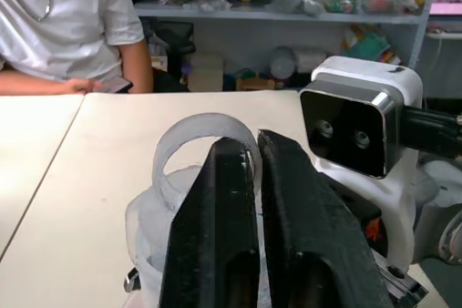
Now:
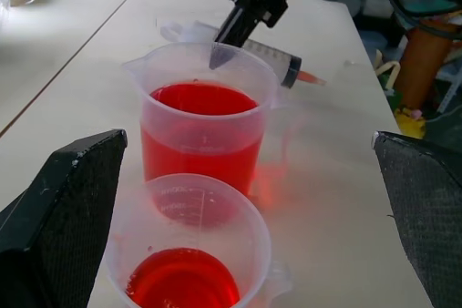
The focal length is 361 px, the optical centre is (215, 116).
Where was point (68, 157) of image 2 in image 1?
on the gripper
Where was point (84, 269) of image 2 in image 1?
on the gripper
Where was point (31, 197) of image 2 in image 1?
on the gripper
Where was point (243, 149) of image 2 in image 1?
out of view
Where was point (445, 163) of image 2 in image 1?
on the gripper
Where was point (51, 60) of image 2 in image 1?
out of view
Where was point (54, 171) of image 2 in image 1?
on the gripper
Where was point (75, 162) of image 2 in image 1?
on the gripper
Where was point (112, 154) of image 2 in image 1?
on the gripper
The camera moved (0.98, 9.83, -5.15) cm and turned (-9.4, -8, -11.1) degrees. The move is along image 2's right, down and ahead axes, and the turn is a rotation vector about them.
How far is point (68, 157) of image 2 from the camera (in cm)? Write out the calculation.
Same point in image 1: it moves with the camera, so can't triangulate
Estimated depth ≈ 7.3 cm
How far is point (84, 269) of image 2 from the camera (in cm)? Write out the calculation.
Same point in image 1: it moves with the camera, so can't triangulate
Estimated depth ≈ 7.1 cm
